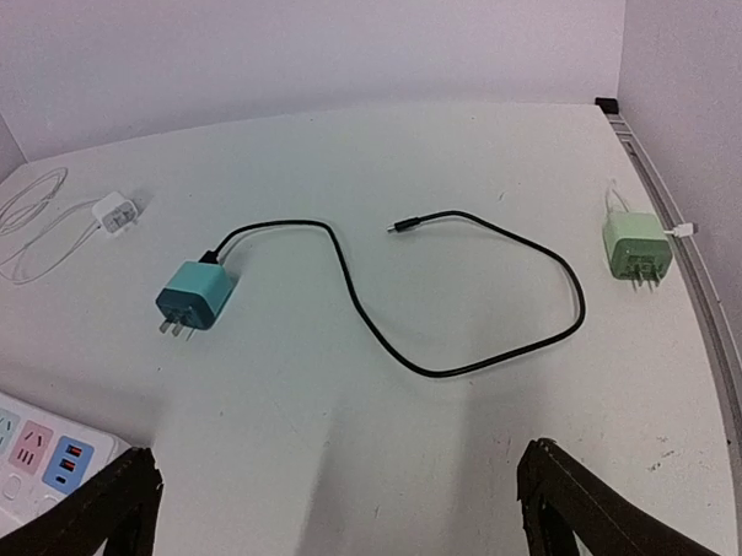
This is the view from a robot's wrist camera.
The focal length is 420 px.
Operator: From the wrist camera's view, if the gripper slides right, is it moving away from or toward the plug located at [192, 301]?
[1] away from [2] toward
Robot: [1] away from
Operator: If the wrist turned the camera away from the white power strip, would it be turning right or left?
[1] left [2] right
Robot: [2] right
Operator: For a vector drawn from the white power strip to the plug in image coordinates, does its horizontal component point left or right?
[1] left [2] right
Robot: [2] right
